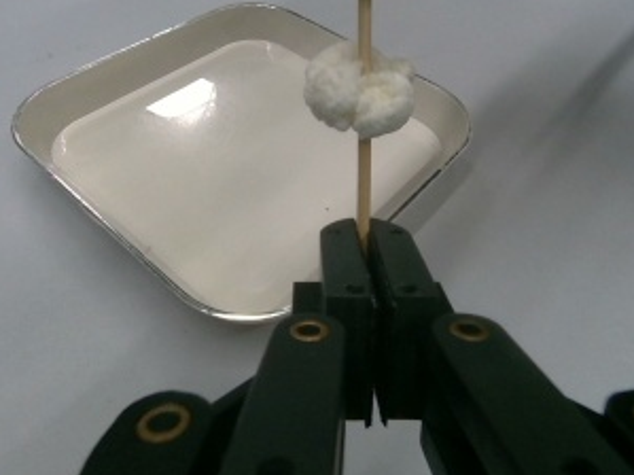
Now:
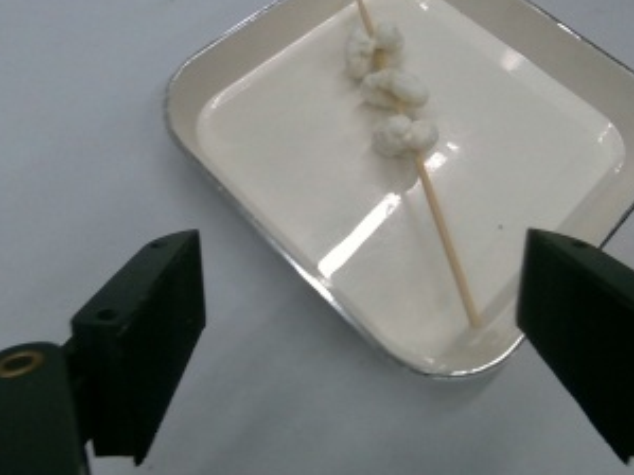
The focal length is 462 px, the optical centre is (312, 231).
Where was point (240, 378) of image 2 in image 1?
[60, 352]
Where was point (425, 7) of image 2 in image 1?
[271, 56]
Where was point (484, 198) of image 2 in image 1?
[314, 187]
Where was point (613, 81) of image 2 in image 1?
[421, 94]
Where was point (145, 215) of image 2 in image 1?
out of view
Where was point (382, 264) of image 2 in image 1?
[215, 243]
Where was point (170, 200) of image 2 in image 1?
[17, 205]
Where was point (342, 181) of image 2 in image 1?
[184, 181]
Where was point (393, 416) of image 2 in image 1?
[215, 376]
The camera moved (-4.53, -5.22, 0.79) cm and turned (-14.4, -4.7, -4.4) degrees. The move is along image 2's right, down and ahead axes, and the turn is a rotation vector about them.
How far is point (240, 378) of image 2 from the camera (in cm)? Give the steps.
In image 1: (60, 352)
Lens distortion: small
Without the rotation = (60, 352) rotated by (14.4, 4.7, 4.4) degrees = (110, 214)
Shift in y = 214 − 378 = -164 px
Pixels from centre = 214 − 231 = -17 px
Depth = (focal length × move down − pixels from centre × move ahead) / shift = (462 × (-5.22) − (-17) × 0.79) / (-164) = (-2411.64 − (-13.43)) / (-164) = -2398.21 / (-164) = 14.6 cm
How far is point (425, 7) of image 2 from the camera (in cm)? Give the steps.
In image 1: (271, 56)
Lens distortion: small
Without the rotation = (271, 56) rotated by (14.4, 4.7, 4.4) degrees = (326, -95)
Shift in y = -95 − 7 = -102 px
Pixels from centre = -95 − 231 = -326 px
Depth = (focal length × move down − pixels from centre × move ahead) / shift = (462 × (-5.22) − (-326) × 0.79) / (-102) = (-2411.64 − (-257.54)) / (-102) = -2154.1 / (-102) = 21.1 cm
